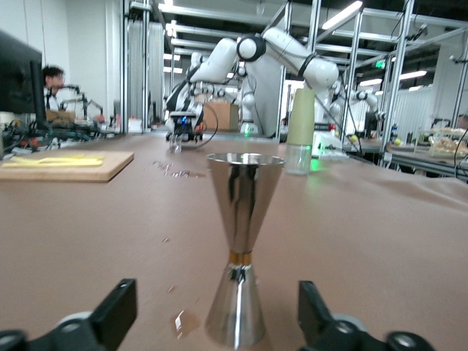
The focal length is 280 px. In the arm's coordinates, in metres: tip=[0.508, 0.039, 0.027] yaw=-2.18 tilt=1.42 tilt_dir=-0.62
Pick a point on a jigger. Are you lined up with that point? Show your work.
Jigger: at (242, 241)
Where the gripper would land, going straight down: (215, 346)
Gap right in the picture: about 0.014 m
Gap up in the picture: about 0.016 m
Picture right, in the arm's axes = (cos(yaw), sin(yaw)) = (cos(-2.18), sin(-2.18)) = (-0.572, -0.820)
Picture up, in the arm's axes = (-sin(yaw), cos(yaw)) = (0.820, -0.572)
Move = gap right * picture right + gap up * picture up = 0.014 * (-0.572, -0.820) + 0.016 * (0.820, -0.572) = (0.005, -0.021) m
Target = tip + move = (0.508, 0.039) + (0.005, -0.021) = (0.513, 0.018) m
Distance to move = sqrt(0.005^2 + (-0.021)^2) = 0.022 m
Lined up (within 0.02 m)? 0.022 >= 0.02, so no
